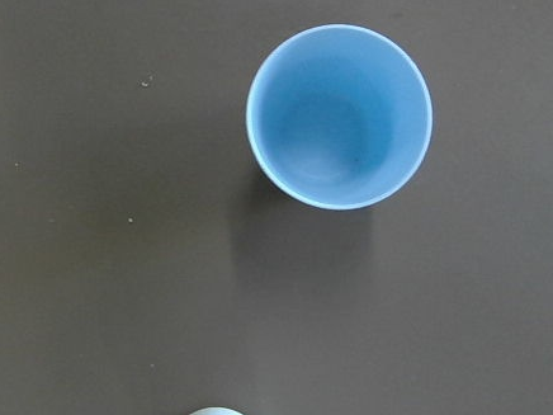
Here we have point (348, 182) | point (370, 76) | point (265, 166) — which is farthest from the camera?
point (348, 182)

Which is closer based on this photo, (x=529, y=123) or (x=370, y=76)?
(x=370, y=76)

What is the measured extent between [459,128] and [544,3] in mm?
84

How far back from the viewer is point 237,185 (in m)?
0.327

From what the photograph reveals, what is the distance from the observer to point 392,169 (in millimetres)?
267

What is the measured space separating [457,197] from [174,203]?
15.6 centimetres

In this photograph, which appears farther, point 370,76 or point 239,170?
point 239,170

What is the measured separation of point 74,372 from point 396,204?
20.2 cm

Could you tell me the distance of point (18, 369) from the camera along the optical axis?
327mm

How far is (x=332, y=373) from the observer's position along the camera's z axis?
0.328m

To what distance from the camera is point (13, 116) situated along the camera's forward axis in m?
0.326

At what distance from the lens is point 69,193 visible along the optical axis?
0.327 m

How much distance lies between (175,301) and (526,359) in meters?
0.193

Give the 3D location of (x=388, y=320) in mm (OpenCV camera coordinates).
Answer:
(61, 61, 328)

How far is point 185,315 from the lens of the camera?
32.7 cm

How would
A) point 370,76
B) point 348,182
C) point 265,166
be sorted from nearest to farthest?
point 265,166 → point 370,76 → point 348,182

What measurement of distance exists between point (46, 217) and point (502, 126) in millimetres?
260

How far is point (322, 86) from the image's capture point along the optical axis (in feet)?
1.050

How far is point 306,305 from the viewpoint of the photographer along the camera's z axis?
32.8 cm

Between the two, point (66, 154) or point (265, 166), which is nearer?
point (265, 166)

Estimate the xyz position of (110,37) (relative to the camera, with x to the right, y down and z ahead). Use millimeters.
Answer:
(-95, -97, 327)

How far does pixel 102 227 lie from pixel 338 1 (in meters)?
0.184

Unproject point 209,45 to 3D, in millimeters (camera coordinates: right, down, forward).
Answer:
(-38, -92, 327)
